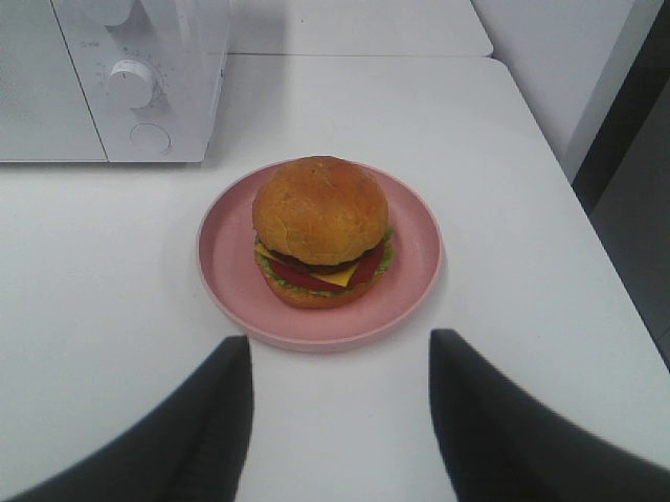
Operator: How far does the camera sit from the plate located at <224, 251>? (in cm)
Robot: 44.7 cm
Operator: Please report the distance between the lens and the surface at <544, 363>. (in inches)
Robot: 15.7 in
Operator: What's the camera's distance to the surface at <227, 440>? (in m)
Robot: 0.093 m
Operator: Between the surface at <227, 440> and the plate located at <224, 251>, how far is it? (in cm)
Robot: 36.2 cm
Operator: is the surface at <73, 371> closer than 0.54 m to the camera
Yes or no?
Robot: yes
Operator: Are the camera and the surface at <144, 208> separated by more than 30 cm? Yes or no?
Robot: yes
